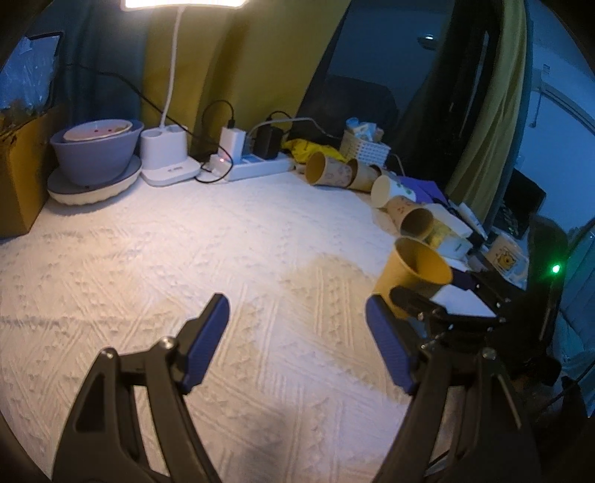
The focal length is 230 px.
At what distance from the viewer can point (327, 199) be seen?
0.432 meters

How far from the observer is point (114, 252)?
184mm

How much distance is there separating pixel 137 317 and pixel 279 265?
0.158 meters

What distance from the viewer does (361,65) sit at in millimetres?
495

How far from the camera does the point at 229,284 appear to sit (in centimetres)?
21.0

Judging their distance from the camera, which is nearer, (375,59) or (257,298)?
(257,298)

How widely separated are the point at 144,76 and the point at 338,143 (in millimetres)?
523

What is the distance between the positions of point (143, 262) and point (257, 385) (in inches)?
6.24

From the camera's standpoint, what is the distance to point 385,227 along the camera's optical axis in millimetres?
410

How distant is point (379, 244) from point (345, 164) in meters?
0.210

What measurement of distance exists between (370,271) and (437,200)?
444mm

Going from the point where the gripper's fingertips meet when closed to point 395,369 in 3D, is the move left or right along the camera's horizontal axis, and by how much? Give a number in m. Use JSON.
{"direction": "right", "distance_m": 0.040}

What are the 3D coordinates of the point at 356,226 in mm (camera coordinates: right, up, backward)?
(106, 28, -385)

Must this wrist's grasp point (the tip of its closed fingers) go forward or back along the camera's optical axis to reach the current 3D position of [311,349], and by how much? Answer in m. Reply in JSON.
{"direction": "forward", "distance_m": 0.050}

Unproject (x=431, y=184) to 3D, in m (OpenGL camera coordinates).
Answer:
(0.434, 0.185, -0.617)

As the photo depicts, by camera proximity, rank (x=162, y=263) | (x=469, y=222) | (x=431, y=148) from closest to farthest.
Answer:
(x=162, y=263)
(x=469, y=222)
(x=431, y=148)

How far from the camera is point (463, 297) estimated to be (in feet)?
1.043

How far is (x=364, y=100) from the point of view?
1.951 ft

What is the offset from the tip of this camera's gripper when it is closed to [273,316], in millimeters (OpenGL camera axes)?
(-20, -32, -67)

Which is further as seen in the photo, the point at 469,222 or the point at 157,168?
the point at 469,222

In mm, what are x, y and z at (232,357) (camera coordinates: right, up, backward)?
(-48, -88, -154)

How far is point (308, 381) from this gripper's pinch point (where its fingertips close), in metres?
0.080

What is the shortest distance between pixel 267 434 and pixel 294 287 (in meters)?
0.149

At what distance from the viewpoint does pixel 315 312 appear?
215 millimetres

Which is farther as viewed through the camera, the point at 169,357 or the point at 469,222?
the point at 469,222

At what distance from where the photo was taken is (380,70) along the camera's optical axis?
544mm

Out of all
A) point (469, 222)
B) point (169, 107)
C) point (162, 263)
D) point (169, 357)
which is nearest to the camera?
point (169, 357)
